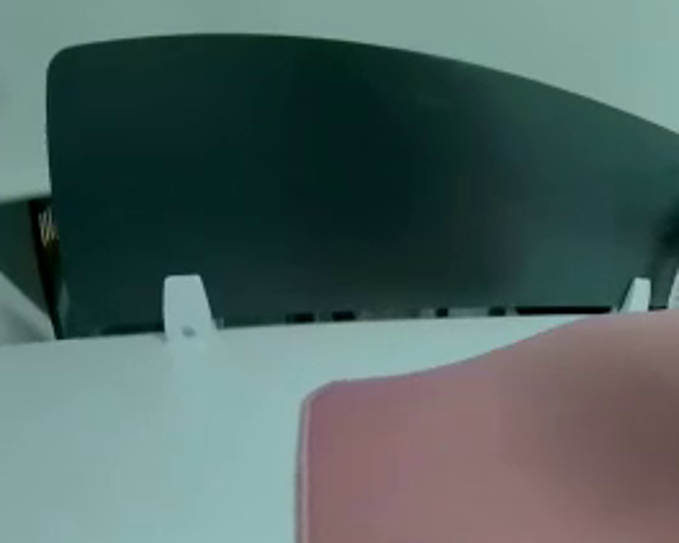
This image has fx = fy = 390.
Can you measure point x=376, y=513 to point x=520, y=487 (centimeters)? 7.9
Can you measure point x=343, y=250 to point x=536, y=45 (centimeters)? 46.2
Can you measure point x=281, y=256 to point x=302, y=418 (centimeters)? 16.5
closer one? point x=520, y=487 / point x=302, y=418 point x=520, y=487
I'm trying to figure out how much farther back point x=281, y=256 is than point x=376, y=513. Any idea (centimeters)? 20.6
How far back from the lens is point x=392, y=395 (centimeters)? 26.2
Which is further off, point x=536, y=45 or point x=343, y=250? point x=536, y=45
